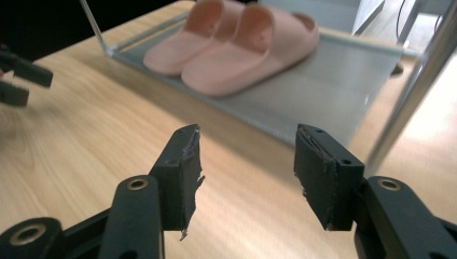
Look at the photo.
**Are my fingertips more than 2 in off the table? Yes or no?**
Yes.

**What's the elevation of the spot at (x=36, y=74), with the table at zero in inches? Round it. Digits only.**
2

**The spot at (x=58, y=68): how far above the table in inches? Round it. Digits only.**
0

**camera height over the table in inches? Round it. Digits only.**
8

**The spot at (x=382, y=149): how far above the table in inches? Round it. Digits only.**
2

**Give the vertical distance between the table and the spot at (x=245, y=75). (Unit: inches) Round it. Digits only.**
1

